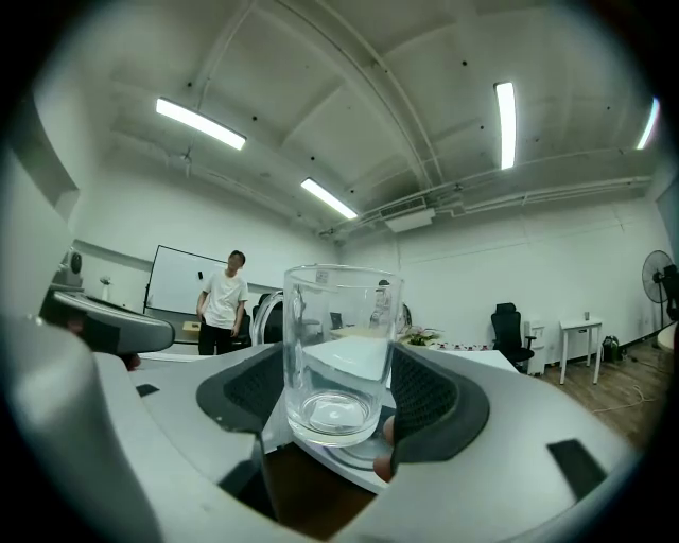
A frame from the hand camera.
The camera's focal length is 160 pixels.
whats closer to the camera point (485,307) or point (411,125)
point (411,125)
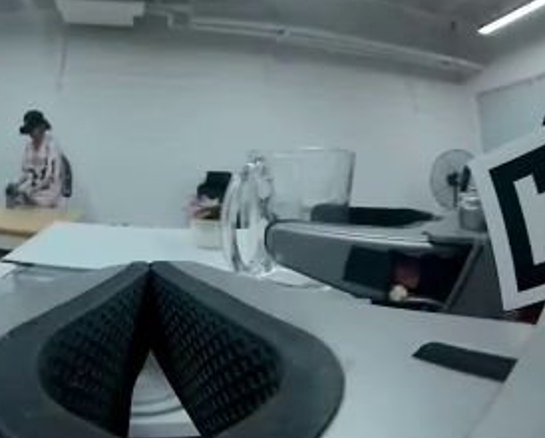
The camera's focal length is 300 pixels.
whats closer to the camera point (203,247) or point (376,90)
point (203,247)
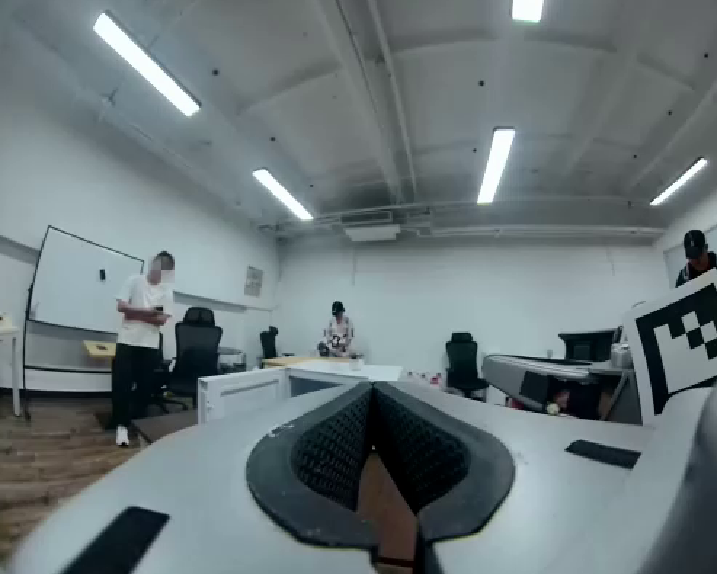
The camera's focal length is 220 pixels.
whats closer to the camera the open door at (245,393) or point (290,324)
the open door at (245,393)
